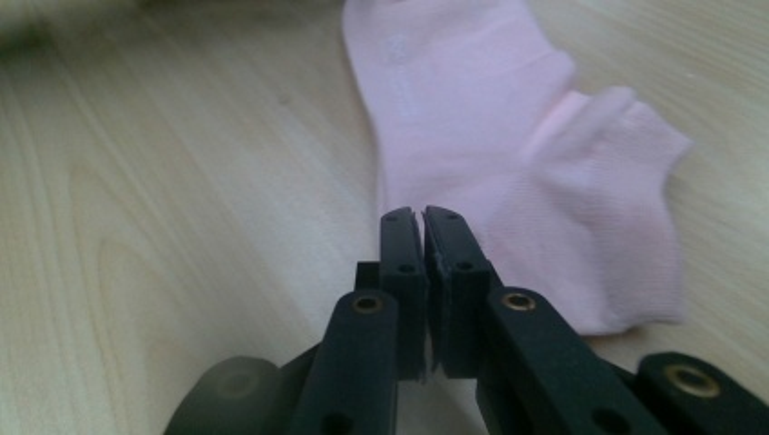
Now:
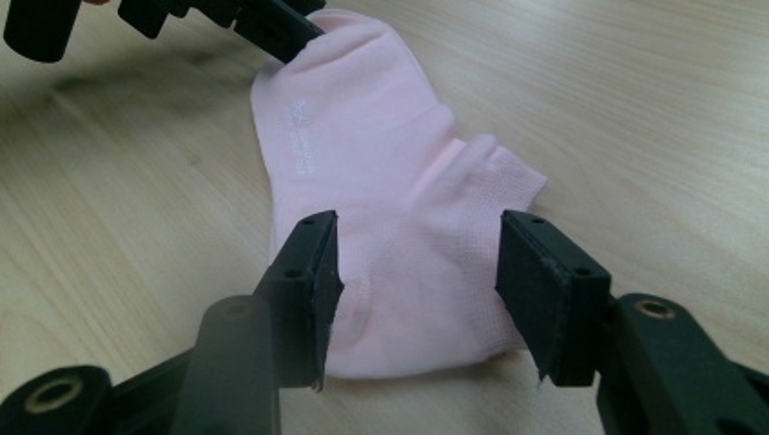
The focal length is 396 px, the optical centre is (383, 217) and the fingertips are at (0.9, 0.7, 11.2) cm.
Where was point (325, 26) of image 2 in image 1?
out of view
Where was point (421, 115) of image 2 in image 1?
[536, 61]
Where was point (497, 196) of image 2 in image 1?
[633, 156]
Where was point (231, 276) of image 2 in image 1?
[331, 227]
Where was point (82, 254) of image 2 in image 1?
[174, 189]
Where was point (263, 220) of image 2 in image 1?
[363, 169]
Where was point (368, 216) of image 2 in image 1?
[482, 168]
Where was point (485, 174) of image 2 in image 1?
[619, 131]
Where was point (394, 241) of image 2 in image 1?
[511, 197]
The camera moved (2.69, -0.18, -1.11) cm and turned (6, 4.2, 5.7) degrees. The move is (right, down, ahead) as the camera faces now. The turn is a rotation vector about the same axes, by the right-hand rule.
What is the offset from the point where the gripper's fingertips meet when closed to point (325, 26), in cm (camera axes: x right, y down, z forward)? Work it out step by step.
Same point in image 1: out of view, so can't triangulate
Estimated depth: about 21.5 cm
Right of the camera = (x - centre x) * depth / focal length = (325 - 383) * 21.5 / 396 = -3.1 cm
Down from the camera = (y - centre y) * depth / focal length = (26 - 217) * 21.5 / 396 = -10.4 cm
From the fingertips = (right, down, depth) - fingertips = (-3.1, -10.4, 21.5) - (0.9, 0.7, 11.2) = (-4.0, -11.1, 10.3) cm
If I closed now, would that point be between the fingertips? no
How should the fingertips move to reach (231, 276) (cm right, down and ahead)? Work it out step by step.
Same point in image 1: (331, 227)
Lens distortion: small
With the camera's turn undone = (331, 227) rotated by (-6, -4.2, -5.7) degrees = (304, 276)
Shift in x = 304 - 231 = 73 px
Pixels from centre = 304 - 383 = -79 px
Depth = (focal length * move right - pixels from centre * move ahead) / shift = (396 * 2.69 - (-79) * (-1.11)) / 73 = (1065.24 - 87.69) / 73 = 977.55 / 73 = 13.4 cm
Right of the camera = (x - centre x) * depth / focal length = (231 - 383) * 13.4 / 396 = -5.1 cm
Down from the camera = (y - centre y) * depth / focal length = (276 - 217) * 13.4 / 396 = 2.0 cm
From the fingertips = (right, down, depth) - fingertips = (-5.1, 2.0, 13.4) - (0.9, 0.7, 11.2) = (-6.0, 1.3, 2.2) cm
If I closed now, would that point be between the fingertips? no
